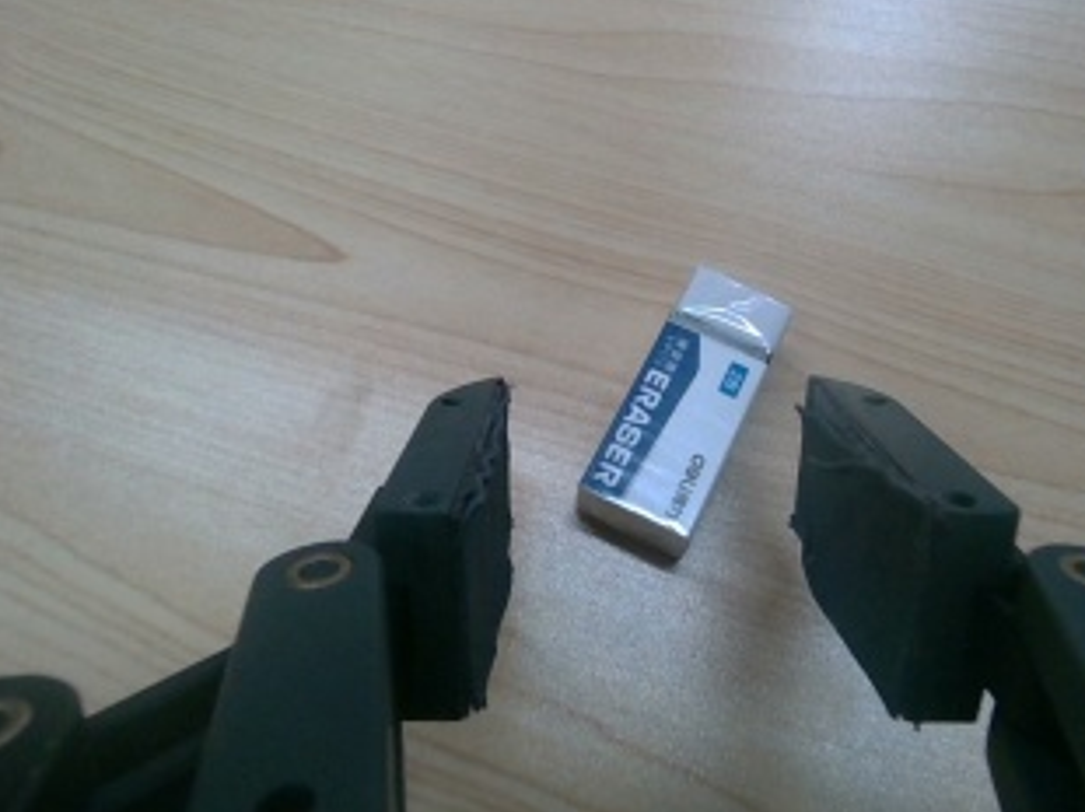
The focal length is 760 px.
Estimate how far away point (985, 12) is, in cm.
16.7
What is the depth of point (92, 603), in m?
0.109
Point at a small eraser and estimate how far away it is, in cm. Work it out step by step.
Location: (659, 456)
Edge pixels: (624, 533), (746, 289)
Size in pixels = √((746 - 624)² + (533 - 289)²) = 273 px
True size ≈ 4.3 cm
Distance from the camera = focal length × true size / size in pixels = 760 × 4.3 / 273 = 12.0 cm
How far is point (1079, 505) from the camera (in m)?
0.120
